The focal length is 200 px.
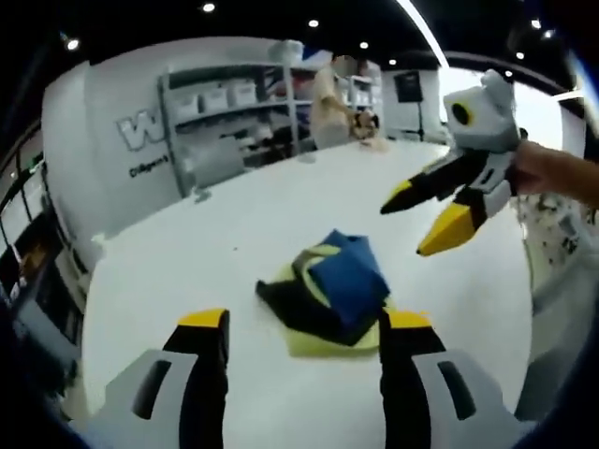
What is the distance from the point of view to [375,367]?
0.177 m

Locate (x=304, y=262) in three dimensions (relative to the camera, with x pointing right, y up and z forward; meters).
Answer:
(0.001, -0.055, 0.287)

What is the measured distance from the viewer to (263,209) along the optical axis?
591 millimetres

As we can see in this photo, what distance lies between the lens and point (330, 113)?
1447 mm

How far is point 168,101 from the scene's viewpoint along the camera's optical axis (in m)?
1.282

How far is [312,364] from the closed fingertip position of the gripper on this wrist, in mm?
137

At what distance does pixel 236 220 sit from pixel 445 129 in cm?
377.1

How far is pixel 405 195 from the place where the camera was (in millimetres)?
196

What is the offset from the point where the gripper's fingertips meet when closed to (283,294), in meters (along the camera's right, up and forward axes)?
(-0.026, -0.045, 0.139)

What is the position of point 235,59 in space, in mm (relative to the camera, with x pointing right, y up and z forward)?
(-996, 2413, 2030)

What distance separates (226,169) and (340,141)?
1.027 m

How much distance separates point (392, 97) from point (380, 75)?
69.8 centimetres

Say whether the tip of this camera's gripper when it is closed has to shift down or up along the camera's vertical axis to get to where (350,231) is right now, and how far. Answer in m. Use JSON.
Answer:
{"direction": "up", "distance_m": 0.036}

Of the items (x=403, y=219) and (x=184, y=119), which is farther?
(x=184, y=119)

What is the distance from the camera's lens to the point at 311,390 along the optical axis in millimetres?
165

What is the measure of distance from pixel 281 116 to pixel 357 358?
10.873ft

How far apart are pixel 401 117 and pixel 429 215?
491.4 centimetres

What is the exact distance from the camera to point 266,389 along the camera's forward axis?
0.168 meters

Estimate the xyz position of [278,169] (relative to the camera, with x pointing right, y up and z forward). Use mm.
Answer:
(-131, 285, 1002)

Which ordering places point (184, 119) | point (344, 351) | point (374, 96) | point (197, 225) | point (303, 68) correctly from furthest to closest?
1. point (374, 96)
2. point (303, 68)
3. point (184, 119)
4. point (197, 225)
5. point (344, 351)

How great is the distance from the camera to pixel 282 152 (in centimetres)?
237.4

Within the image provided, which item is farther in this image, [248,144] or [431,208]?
[248,144]

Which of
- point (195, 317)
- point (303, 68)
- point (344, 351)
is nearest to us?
point (195, 317)

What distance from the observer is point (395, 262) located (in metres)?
0.327

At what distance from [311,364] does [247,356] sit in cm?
8.2

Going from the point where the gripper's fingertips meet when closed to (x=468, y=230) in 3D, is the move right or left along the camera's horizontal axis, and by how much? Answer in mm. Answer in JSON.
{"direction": "right", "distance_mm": 118}

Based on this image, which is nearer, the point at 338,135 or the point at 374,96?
the point at 338,135
